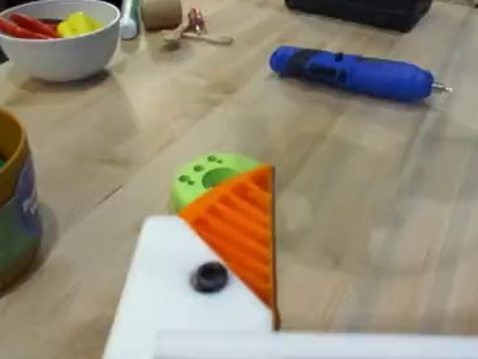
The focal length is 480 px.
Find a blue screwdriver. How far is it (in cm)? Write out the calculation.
Pixel: (378, 78)
Edges: (271, 58), (451, 90)
Apparent span = √((451 - 271)² + (90 - 58)²) = 183 px
Physical span ≈ 23.5 cm
Distance from the camera = focal length · physical span / apparent span = 480 · 23.5 / 183 = 61.6 cm
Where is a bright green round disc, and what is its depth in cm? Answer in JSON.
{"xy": [212, 167], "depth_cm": 43.7}
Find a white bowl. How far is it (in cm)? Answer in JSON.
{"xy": [66, 59], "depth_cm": 56.0}
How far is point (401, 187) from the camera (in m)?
0.454
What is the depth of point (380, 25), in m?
0.784
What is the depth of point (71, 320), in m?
0.328
